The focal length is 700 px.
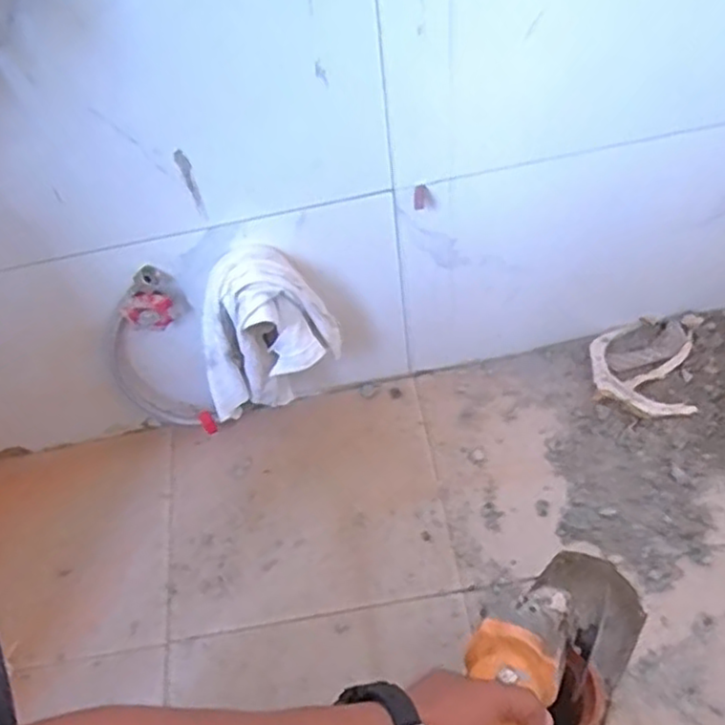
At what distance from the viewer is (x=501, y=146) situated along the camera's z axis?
0.64 m

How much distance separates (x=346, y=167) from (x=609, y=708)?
1.789ft

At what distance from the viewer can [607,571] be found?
72.4cm

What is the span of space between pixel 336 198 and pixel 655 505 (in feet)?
1.53

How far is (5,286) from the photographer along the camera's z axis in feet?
2.24

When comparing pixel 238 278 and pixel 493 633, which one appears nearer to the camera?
pixel 493 633

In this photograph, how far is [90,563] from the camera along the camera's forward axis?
2.540 feet

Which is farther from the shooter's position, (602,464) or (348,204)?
(602,464)

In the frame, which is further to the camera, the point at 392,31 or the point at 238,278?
the point at 238,278

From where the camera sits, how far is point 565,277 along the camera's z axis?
2.565ft

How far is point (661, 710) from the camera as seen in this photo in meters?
0.63

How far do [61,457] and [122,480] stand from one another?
0.10 meters

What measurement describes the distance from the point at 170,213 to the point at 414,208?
0.737 ft

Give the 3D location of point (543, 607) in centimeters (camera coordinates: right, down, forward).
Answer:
(15.4, 20.8, 59.4)

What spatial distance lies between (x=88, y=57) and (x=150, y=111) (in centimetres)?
5.9

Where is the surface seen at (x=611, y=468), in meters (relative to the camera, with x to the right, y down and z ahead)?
(0.277, 0.118, 0.778)

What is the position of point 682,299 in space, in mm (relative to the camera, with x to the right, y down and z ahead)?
(395, -78, 866)

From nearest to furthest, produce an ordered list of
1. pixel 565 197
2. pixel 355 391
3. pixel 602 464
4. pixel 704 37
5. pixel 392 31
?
pixel 392 31 < pixel 704 37 < pixel 565 197 < pixel 602 464 < pixel 355 391

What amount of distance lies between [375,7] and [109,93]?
208 millimetres

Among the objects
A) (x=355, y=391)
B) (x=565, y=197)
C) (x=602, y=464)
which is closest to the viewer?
(x=565, y=197)

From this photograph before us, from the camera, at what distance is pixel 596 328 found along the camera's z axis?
2.846 feet

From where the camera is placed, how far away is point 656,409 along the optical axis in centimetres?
80.8

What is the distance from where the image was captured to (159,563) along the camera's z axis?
2.512 feet
